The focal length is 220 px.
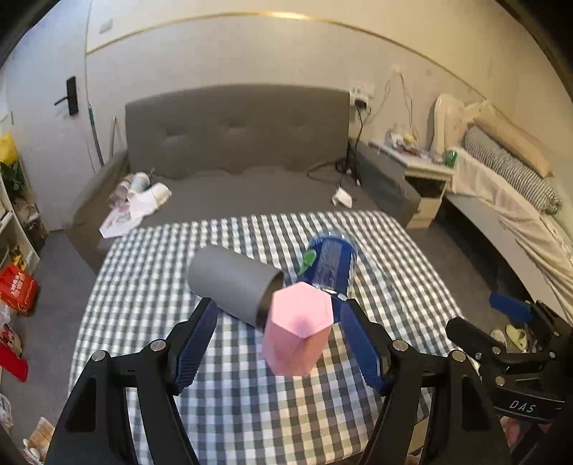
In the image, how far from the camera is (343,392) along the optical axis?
0.615 feet

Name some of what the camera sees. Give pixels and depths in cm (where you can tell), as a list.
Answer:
- grey cylinder [233,284]: 21.9 cm
- grey sofa [236,143]: 96.2 cm
- checked table [251,411]: 17.1 cm
- pink hexagonal cup [299,338]: 14.7 cm
- blue bottle [331,267]: 23.8 cm
- nightstand [426,179]

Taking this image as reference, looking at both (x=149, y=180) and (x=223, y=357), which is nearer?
(x=223, y=357)

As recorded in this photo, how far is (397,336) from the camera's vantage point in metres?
0.238

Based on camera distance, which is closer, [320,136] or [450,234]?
[320,136]

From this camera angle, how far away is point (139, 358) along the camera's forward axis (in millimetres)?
65

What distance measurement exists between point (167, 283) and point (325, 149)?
101.8 centimetres

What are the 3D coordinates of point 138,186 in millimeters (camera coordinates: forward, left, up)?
(818, 626, 260)

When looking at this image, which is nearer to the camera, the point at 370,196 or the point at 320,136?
the point at 370,196

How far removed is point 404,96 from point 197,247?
1.462 meters

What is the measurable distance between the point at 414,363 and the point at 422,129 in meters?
1.680

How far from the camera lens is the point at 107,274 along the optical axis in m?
0.283

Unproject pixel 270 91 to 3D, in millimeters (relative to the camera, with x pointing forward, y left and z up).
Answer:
(856, 41, 722)

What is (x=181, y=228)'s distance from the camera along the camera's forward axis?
378 mm

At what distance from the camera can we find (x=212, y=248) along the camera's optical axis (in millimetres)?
250

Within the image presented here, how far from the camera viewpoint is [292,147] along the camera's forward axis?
1.016 metres

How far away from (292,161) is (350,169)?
0.994 feet

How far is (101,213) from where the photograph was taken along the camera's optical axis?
0.702m
